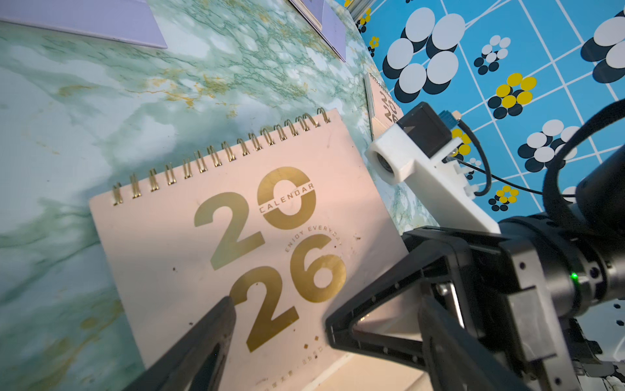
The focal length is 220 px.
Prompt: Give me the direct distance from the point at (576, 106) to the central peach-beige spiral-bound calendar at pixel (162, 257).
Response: My estimate is 30.3 in.

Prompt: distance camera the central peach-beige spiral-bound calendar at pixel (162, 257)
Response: The camera is 4.5 in from the central peach-beige spiral-bound calendar at pixel (162, 257).

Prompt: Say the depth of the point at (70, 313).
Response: 4.0 in or so.

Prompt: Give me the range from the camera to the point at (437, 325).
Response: The depth is 3.1 in.

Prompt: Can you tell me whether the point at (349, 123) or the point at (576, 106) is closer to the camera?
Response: The point at (349, 123) is closer.

